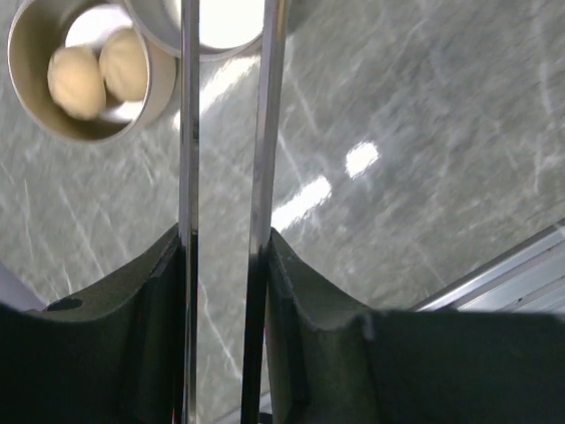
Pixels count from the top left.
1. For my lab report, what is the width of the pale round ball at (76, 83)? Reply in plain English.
Side to side, the width of the pale round ball at (76, 83) is about 4 centimetres.
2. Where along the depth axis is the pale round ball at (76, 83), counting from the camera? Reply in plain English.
In camera coordinates, the pale round ball at (76, 83) has a depth of 30 centimetres.
